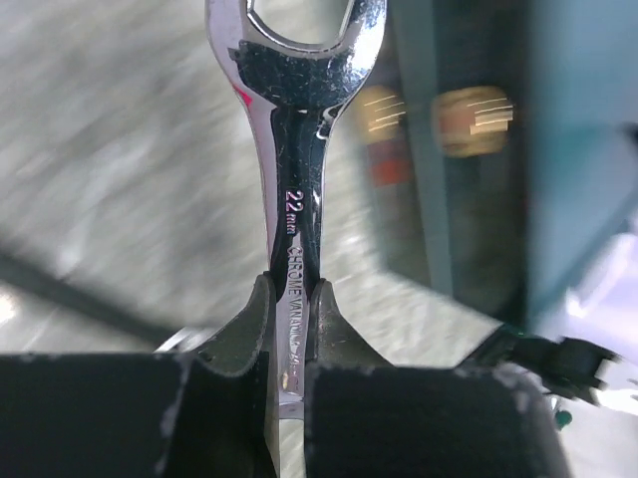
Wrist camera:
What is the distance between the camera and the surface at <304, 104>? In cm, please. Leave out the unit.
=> 11.0
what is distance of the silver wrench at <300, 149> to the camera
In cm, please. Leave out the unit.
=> 11.5
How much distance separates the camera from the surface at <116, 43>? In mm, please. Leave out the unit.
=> 216
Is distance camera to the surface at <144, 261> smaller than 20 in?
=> Yes
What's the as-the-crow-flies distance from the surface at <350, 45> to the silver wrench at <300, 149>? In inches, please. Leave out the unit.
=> 1.2
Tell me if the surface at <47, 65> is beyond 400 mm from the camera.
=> No
